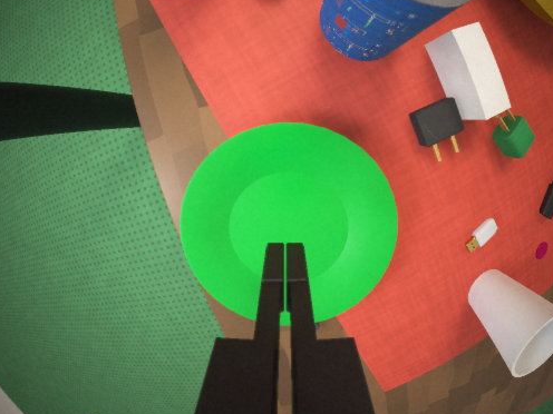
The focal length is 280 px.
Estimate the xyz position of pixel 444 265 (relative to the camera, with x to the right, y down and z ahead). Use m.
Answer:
(0.160, 0.059, 0.235)

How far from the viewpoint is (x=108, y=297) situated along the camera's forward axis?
111.7 centimetres

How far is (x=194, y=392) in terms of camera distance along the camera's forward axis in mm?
1273

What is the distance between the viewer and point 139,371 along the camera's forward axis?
1261mm

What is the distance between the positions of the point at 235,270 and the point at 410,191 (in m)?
0.162

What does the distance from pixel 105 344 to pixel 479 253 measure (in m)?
1.667

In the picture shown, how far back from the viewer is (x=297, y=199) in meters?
0.219

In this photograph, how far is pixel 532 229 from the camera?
0.220m

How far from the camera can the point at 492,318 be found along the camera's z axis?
0.629 ft

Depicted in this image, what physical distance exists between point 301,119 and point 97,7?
1.155 m

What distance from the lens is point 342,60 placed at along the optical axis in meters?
0.190

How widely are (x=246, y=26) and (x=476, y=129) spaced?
21.3cm

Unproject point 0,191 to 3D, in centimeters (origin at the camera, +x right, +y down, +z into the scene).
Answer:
(-149.8, -4.6, 101.2)

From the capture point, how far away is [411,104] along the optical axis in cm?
19.6
